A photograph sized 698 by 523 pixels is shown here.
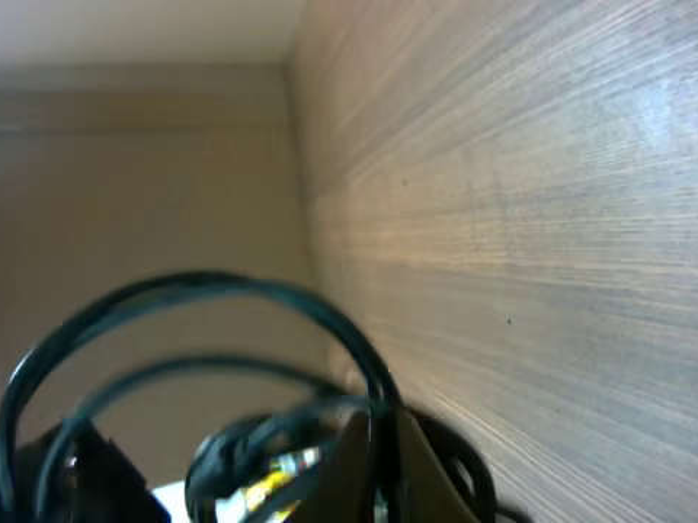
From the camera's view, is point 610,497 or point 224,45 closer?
point 610,497

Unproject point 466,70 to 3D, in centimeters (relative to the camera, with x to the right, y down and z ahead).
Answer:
(8.8, -14.3, 34.5)

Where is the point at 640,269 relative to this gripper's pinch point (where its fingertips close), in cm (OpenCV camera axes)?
(14.1, -3.1, 13.3)

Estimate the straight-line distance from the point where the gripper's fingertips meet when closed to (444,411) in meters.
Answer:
0.415

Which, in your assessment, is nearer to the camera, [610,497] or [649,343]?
[649,343]

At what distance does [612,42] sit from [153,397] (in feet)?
2.911

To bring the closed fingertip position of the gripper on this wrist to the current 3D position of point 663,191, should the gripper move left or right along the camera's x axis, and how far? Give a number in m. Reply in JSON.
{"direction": "right", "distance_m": 0.140}

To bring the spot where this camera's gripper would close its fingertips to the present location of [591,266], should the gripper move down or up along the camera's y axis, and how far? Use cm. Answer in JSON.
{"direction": "up", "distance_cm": 3.2}

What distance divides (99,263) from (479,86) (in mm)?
762

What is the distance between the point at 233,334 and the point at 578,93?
78.0 cm

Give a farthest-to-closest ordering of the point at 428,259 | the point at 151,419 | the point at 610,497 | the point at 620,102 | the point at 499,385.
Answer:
the point at 151,419 → the point at 428,259 → the point at 499,385 → the point at 610,497 → the point at 620,102

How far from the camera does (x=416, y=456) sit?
0.231 ft

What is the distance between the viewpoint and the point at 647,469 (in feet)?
0.797

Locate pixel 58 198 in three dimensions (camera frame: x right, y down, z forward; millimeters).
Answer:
(-497, -109, 843)

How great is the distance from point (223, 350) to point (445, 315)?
1.890 ft

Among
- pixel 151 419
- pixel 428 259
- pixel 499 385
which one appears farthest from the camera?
pixel 151 419

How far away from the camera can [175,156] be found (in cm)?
88.3

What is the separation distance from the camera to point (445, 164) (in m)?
0.399

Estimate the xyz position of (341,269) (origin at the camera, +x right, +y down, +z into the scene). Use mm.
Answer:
(-11, 13, 778)

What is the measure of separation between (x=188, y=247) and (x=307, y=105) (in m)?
0.343

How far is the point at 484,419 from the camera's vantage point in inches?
15.88

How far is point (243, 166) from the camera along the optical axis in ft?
3.008

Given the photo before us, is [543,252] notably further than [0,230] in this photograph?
No

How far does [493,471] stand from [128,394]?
0.697 meters

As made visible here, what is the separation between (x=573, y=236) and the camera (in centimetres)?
26.8

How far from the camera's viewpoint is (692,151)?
19.3 cm

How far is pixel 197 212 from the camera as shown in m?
0.897
